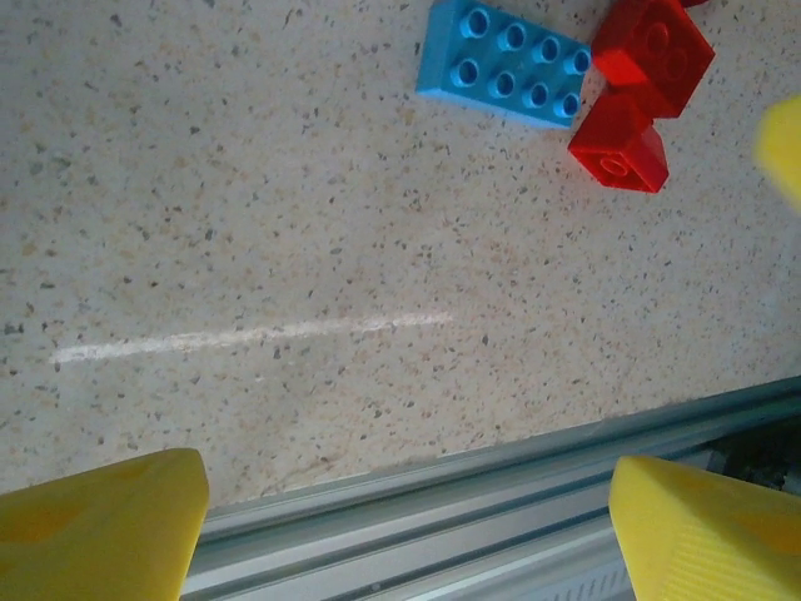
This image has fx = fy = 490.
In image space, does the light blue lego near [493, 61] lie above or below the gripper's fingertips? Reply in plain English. The light blue lego near [493, 61] appears above the gripper's fingertips in the picture.
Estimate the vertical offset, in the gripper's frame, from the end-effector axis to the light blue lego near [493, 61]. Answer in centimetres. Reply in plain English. The up/down offset of the light blue lego near [493, 61] from the tool axis, in the gripper's frame, is 7.0 cm up.
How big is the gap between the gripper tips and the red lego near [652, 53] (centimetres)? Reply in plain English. Straight-line range from the fingertips to the red lego near [652, 53]: 20.1 cm.
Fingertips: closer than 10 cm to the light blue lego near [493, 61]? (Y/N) N
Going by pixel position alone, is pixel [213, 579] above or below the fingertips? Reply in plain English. Pixel [213, 579] appears below the fingertips in the picture.
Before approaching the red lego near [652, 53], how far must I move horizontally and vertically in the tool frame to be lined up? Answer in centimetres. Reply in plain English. The in-plane displacement from the gripper axis to the red lego near [652, 53] amounts to 10.0 cm right and 7.3 cm up.
